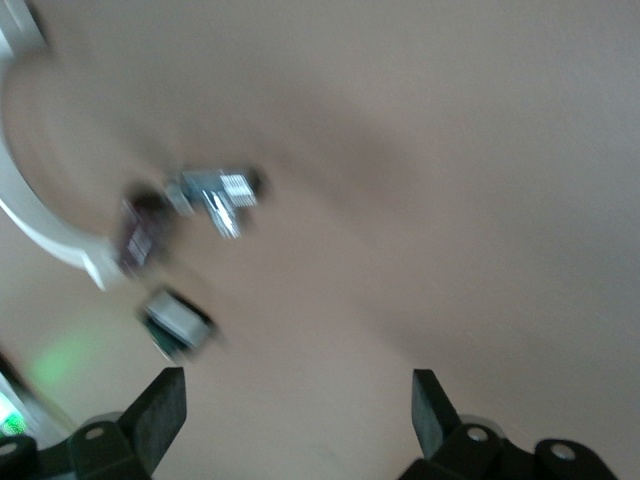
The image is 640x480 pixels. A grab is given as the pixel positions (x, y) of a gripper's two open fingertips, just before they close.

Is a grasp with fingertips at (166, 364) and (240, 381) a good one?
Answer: No

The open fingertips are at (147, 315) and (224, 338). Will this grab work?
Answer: Yes

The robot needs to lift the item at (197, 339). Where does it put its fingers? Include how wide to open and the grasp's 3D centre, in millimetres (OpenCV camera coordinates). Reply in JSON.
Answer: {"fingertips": [[144, 283], [207, 357]], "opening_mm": 83, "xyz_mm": [-124, 65, 327]}

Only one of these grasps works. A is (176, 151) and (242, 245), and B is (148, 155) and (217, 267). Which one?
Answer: A

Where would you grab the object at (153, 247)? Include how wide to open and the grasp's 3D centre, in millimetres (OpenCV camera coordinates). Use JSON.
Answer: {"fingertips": [[131, 191], [241, 239]], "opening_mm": 90, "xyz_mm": [-97, -21, 271]}

